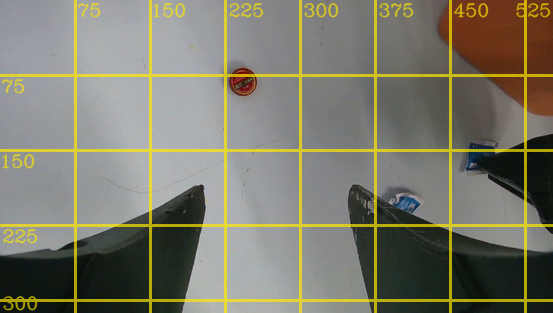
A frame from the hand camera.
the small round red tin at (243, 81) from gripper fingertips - 15.0 cm
